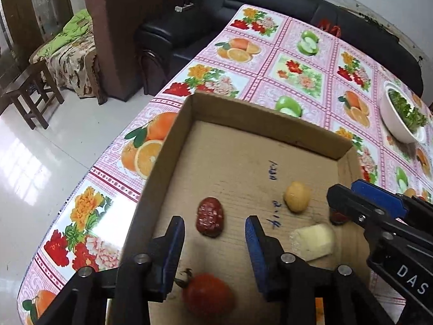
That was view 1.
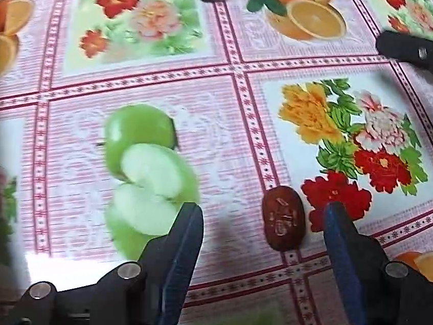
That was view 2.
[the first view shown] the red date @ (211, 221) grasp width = 2.2 cm
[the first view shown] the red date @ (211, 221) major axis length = 3.3 cm
